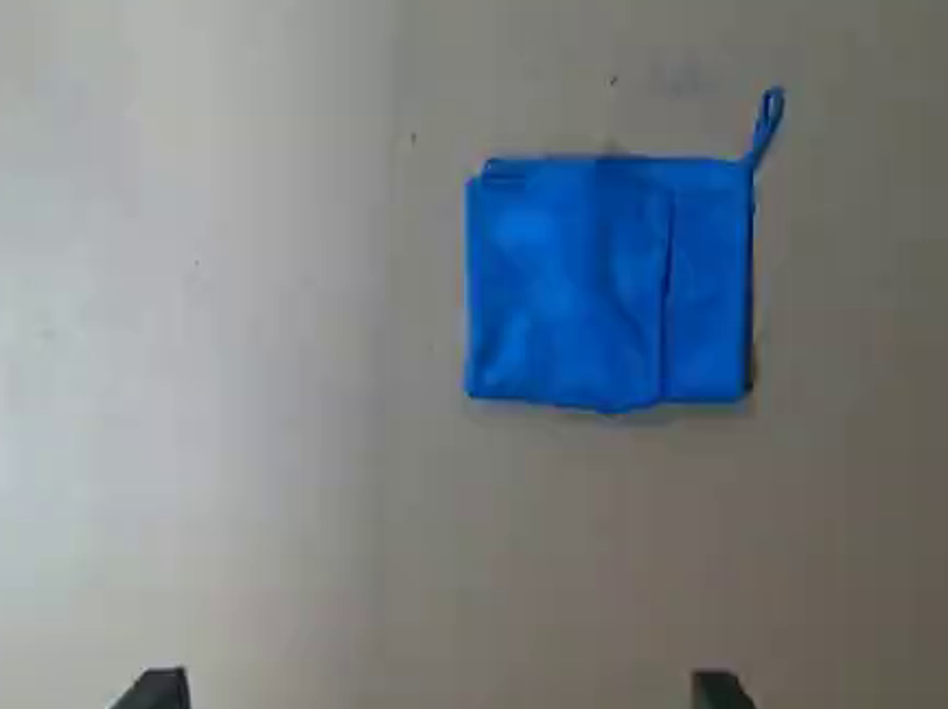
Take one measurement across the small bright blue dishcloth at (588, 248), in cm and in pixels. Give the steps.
Physical size ≈ 17.0 cm
Opposite edges: (466, 247), (751, 251)
Apparent size = √((751 − 466)² + (251 − 247)²) = 285 px
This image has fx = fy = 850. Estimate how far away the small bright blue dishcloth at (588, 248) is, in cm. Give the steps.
Depth = focal length × physical size / apparent size = 850 × 17.0 / 285 = 50.7 cm
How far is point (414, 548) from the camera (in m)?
0.553
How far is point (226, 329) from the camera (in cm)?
53.2
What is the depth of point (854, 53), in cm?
48.5
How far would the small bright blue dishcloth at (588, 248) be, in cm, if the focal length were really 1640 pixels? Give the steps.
Depth = focal length × physical size / apparent size = 1640 × 17.0 / 285 = 97.8 cm
